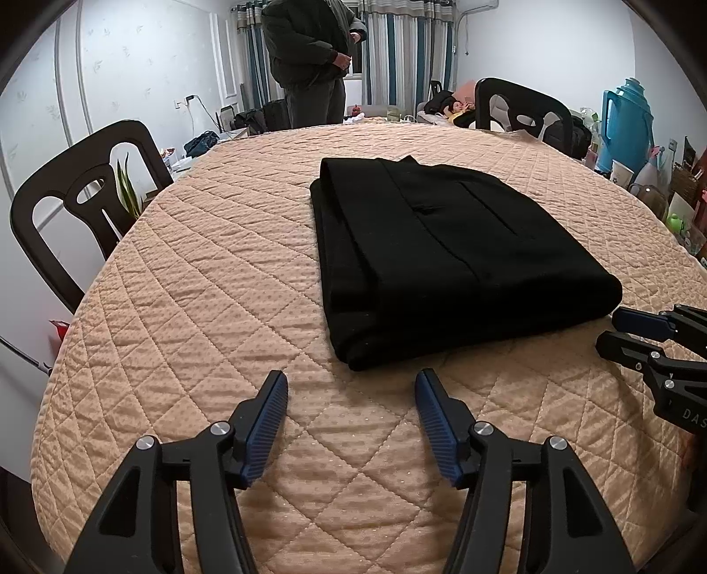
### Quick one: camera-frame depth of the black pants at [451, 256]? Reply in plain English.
Its depth is about 13.8 cm.

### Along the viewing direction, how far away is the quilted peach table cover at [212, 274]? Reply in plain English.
Approximately 18.6 cm.

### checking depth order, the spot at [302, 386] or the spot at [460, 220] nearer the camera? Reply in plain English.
The spot at [302, 386] is in front.

